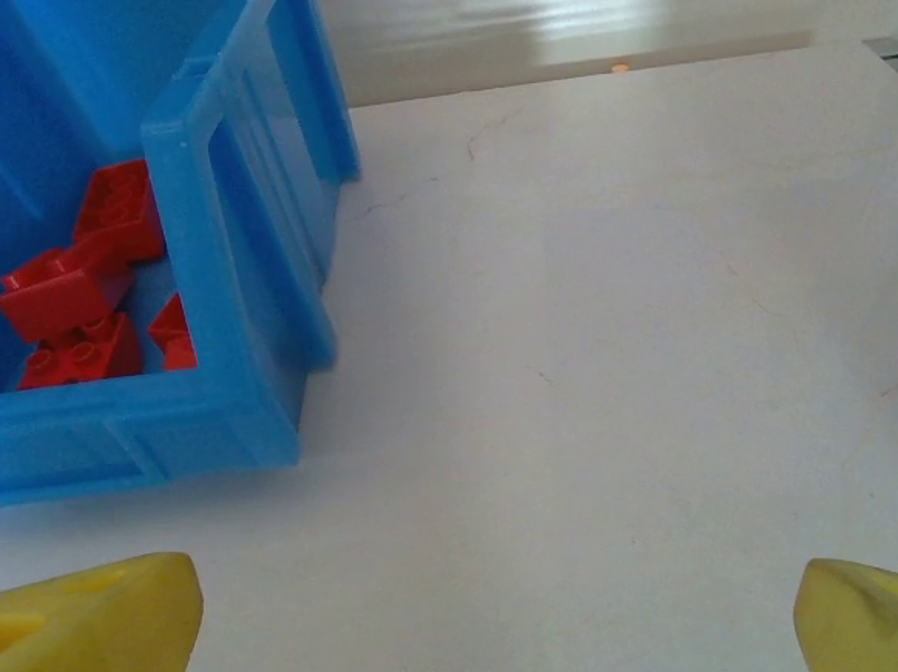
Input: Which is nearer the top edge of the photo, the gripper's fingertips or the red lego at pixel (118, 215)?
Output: The red lego at pixel (118, 215).
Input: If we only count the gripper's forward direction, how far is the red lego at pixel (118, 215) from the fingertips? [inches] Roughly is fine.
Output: About 8 inches.
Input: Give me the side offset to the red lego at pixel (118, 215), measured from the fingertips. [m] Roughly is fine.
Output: 0.18 metres left.
